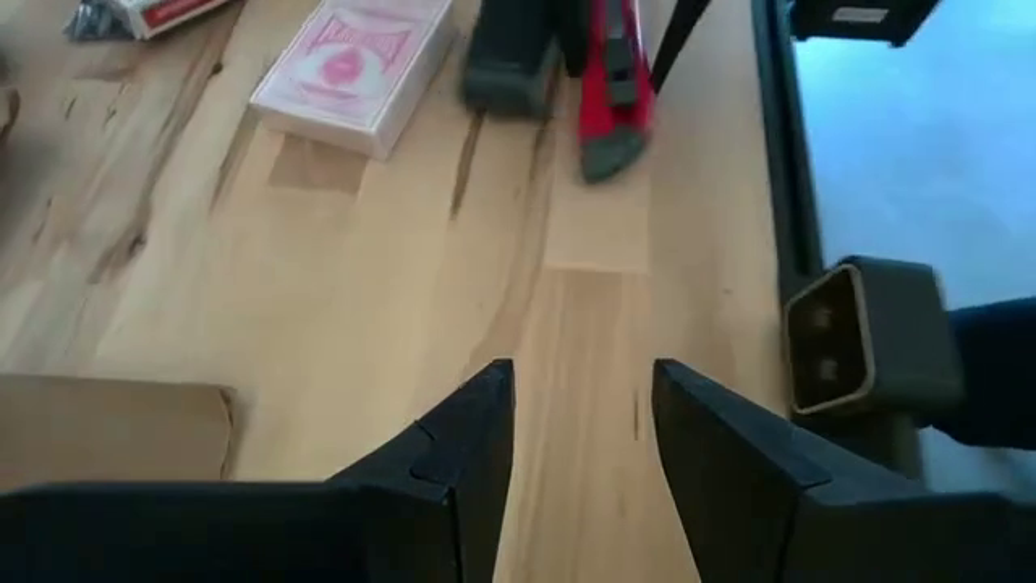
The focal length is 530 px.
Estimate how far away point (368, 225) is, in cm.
24.2
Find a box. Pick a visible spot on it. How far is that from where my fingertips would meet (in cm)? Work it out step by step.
Where the fingertips would meet: at (571, 387), depth ≈ 11.0 cm
Box: at (343, 88), depth ≈ 25.7 cm
Ahead = object depth - fingertip depth = 25.7 - 11.0 = 14.7 cm
Right of the fingertips ≈ -9.8 cm
Down from the fingertips ≈ -12.1 cm
Distance = sqrt(ahead^2 + right^2 + down^2) = sqrt(14.7^2 + (-9.8)^2 + (-12.1)^2) = 21.4 cm
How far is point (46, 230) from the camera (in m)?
0.241
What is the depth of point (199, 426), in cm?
20.2
